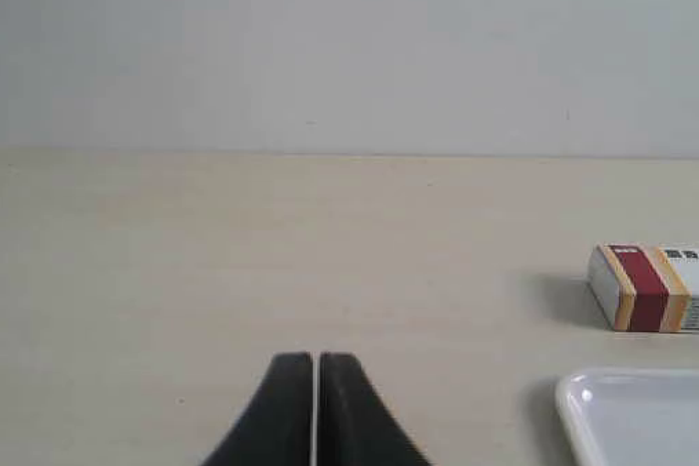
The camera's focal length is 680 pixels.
* **the box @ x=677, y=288 lateral side relative to the gripper:** right
* **the box distance to camera (mm):** 433
